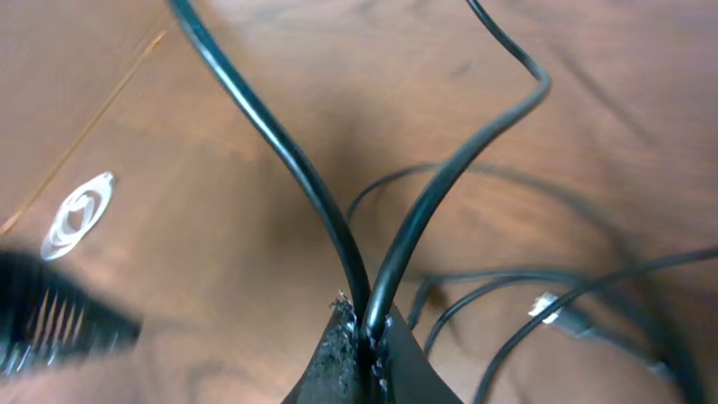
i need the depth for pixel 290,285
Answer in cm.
32.7 centimetres
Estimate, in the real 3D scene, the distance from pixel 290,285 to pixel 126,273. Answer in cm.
25.0 centimetres
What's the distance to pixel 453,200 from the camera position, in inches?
11.6 inches
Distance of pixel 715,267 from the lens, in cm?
20.4 centimetres
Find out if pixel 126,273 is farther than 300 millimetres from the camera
Yep
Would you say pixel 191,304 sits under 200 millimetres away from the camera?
Nope
